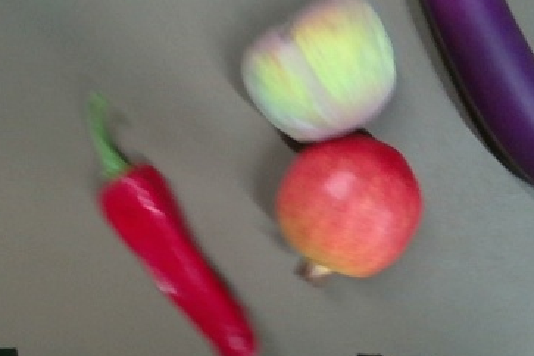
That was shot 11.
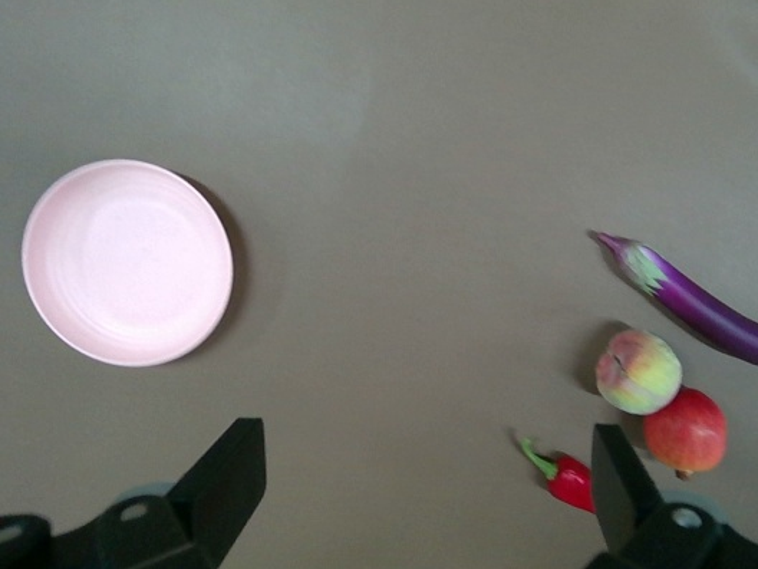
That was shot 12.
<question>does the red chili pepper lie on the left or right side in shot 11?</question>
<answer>Left.</answer>
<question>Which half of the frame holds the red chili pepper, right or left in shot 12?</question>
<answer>Right.</answer>
